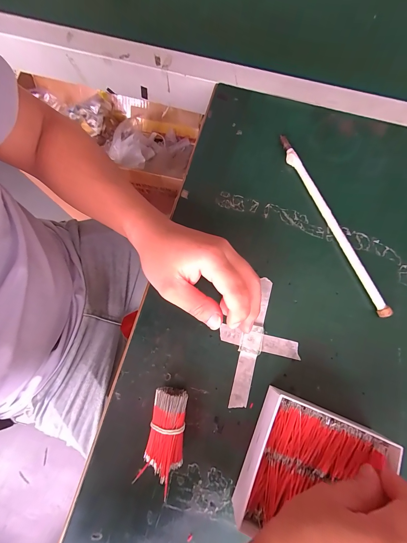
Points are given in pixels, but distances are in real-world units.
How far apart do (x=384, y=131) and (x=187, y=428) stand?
0.42m

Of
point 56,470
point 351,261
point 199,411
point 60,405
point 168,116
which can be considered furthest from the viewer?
point 56,470

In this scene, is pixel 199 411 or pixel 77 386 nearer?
pixel 199 411

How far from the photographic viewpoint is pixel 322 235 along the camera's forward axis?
0.989 ft

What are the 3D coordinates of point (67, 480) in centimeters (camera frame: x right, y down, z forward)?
(-48.4, 74.3, 89.2)

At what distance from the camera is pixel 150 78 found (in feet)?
1.22

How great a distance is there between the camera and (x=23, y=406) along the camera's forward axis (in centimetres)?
38.7

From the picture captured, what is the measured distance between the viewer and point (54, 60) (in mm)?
390

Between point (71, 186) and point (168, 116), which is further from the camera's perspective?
point (168, 116)

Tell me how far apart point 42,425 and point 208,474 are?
0.32 m

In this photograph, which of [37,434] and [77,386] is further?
[37,434]

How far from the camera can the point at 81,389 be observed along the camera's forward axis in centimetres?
40.2

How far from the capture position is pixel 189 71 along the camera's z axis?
35.4 centimetres

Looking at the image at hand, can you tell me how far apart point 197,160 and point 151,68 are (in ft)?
0.52

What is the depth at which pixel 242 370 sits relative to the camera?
26.8 cm

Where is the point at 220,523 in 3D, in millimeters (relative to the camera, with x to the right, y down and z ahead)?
(16, 237, 237)

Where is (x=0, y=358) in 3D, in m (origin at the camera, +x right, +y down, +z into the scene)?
(-0.216, 0.093, 0.268)

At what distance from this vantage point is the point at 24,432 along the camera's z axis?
962 mm

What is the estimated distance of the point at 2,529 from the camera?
85.1 centimetres

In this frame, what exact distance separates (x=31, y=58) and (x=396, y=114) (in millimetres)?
549

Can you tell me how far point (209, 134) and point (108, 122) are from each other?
1.436 feet

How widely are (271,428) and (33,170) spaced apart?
1.328 feet

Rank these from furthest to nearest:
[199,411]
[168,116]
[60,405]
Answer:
[168,116] > [60,405] > [199,411]
